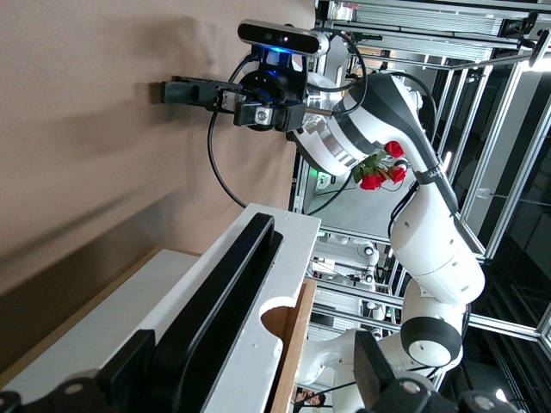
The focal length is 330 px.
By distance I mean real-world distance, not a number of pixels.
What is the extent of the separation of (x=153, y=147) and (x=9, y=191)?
0.17 metres

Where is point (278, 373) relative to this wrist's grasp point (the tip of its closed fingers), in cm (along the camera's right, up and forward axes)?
(1.1, -7.7, 11.9)

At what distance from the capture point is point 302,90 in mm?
401

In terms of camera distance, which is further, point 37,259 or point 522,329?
point 522,329

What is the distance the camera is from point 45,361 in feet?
0.86

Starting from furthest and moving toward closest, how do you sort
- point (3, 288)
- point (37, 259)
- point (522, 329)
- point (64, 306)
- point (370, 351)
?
point (522, 329) → point (64, 306) → point (37, 259) → point (3, 288) → point (370, 351)

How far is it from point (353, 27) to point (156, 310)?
1.82 meters

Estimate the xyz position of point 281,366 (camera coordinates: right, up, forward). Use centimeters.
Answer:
(0.3, -13.8, 29.3)

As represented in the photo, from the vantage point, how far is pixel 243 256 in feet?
0.68

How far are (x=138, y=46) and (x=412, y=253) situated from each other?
18.27 inches

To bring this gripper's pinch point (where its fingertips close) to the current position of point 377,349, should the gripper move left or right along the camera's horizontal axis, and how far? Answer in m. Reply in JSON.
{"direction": "right", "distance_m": 0.049}

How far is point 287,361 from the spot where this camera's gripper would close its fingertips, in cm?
14.2

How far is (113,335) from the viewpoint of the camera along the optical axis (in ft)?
0.95

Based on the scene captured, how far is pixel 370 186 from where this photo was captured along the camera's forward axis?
1068 millimetres

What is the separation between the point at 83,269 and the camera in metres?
0.31

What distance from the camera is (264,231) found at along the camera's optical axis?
23.9 cm

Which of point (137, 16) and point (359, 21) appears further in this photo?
point (359, 21)

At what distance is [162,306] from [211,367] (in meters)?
0.05

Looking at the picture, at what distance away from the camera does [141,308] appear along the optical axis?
0.33 meters

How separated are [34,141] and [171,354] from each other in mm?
191

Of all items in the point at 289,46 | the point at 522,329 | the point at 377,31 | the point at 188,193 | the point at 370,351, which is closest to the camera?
the point at 370,351

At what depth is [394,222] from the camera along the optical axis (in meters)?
0.59

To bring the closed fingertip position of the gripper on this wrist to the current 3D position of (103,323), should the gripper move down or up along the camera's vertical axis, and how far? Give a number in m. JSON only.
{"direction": "down", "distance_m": 0.041}

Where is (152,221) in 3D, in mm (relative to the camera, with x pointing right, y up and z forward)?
(-155, -14, 412)

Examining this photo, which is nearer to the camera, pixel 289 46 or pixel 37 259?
pixel 37 259

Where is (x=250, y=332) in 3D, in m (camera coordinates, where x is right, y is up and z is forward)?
(-0.015, -0.069, 0.189)

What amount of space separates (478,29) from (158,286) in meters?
1.88
